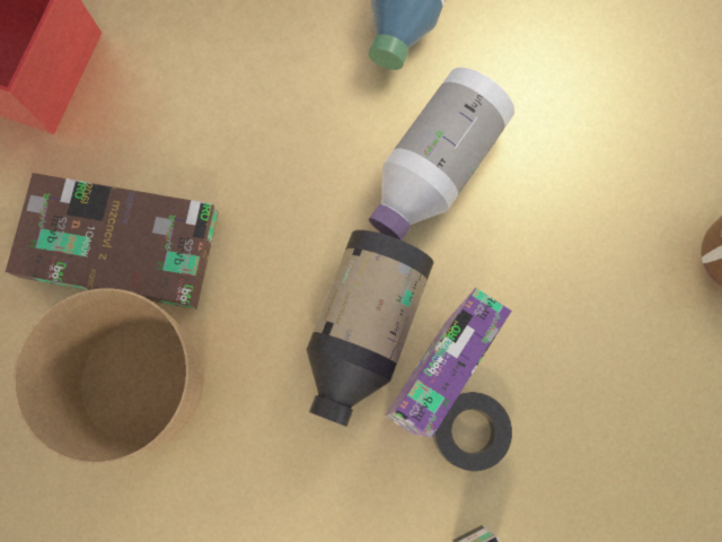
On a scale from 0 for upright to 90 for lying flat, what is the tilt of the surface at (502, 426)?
90°.

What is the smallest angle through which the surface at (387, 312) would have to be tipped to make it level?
25°.

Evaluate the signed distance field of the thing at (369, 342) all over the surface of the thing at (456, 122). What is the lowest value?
0.8 centimeters.

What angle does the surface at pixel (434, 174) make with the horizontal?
19°.

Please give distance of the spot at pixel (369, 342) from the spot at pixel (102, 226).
22.7 centimeters.

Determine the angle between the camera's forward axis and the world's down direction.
11°.

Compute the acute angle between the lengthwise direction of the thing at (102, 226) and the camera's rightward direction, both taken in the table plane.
10°.

